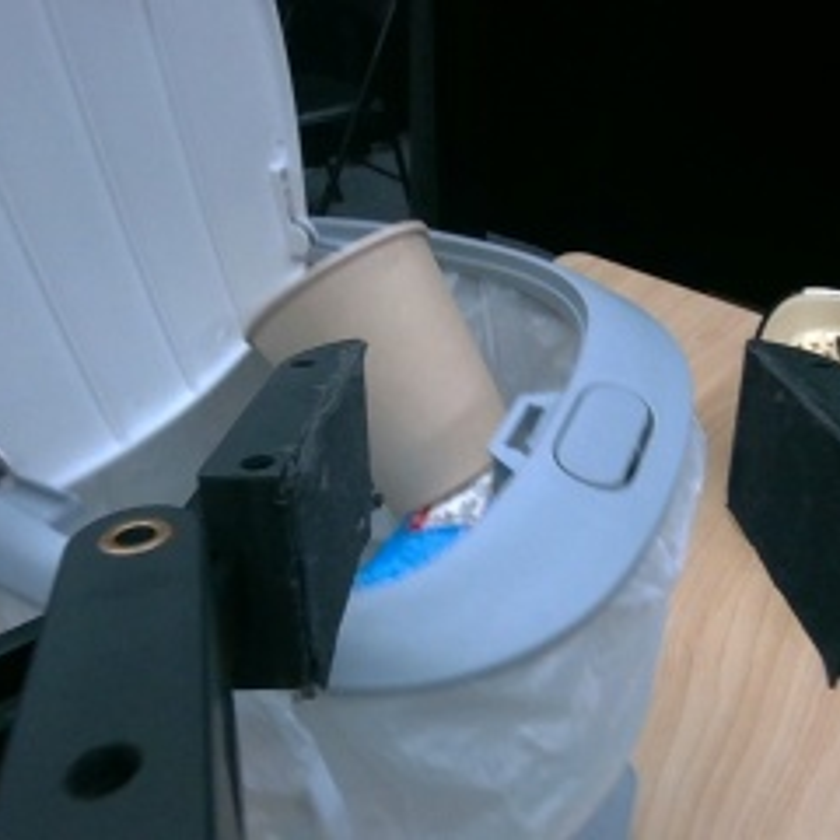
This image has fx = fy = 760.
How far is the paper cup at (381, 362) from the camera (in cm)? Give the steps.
Actual size ≈ 8.5 cm
Opposite edges: (322, 259), (454, 490)
Size in pixels = √((454 - 322)² + (490 - 259)²) = 266 px
Depth = focal length · actual size / size in pixels = 760 · 8.5 / 266 = 24.3 cm
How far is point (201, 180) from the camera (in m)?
0.245
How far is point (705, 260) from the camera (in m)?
1.423
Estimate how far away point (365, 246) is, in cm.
24.0
